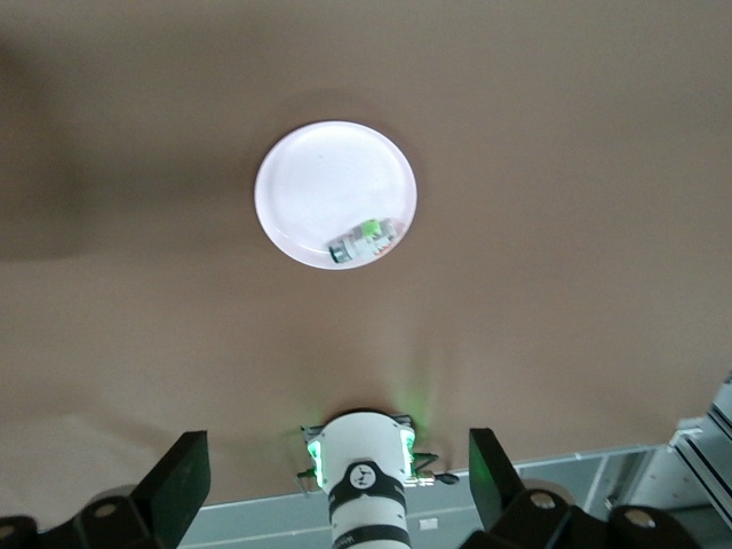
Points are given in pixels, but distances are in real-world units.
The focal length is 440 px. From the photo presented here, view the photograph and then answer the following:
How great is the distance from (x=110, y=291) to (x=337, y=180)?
1.093ft

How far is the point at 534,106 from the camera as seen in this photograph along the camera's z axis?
0.484 m

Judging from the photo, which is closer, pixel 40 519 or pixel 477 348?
pixel 477 348

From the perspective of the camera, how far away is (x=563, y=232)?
583mm

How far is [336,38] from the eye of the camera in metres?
0.430

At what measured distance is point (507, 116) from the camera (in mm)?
488

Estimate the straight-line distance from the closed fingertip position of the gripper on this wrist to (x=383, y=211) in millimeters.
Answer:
395

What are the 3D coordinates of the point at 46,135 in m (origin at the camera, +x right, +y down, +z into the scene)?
(-0.336, -0.147, 0.456)

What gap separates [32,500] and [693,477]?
1287mm

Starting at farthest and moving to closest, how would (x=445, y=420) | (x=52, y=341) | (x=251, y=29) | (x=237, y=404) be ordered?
(x=445, y=420), (x=237, y=404), (x=52, y=341), (x=251, y=29)

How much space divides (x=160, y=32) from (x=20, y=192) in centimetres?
24.7

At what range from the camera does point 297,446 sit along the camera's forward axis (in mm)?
793

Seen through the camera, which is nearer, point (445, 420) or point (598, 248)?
point (598, 248)

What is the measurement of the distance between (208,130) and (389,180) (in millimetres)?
204

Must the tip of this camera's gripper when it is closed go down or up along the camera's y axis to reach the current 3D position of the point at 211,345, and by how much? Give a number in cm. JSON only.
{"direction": "down", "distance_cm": 4.1}

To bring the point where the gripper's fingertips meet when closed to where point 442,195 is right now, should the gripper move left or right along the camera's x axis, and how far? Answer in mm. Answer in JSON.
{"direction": "right", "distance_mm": 99}

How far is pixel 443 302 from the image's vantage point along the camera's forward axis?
0.631 metres

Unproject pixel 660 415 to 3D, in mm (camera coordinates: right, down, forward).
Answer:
(560, 268, 841)

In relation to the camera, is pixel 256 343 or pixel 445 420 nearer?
pixel 256 343

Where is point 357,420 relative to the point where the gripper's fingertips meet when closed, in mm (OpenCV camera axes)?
(-8, 179, 569)

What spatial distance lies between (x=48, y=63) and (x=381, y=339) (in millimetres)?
503

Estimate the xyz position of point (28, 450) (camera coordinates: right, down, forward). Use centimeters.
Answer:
(-57.1, 29.1, 73.5)

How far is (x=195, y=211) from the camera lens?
51.9cm

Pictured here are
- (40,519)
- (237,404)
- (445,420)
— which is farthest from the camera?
(40,519)

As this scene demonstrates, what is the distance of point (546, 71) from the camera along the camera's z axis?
464mm

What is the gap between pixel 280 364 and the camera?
673 millimetres

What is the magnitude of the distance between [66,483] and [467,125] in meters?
0.907
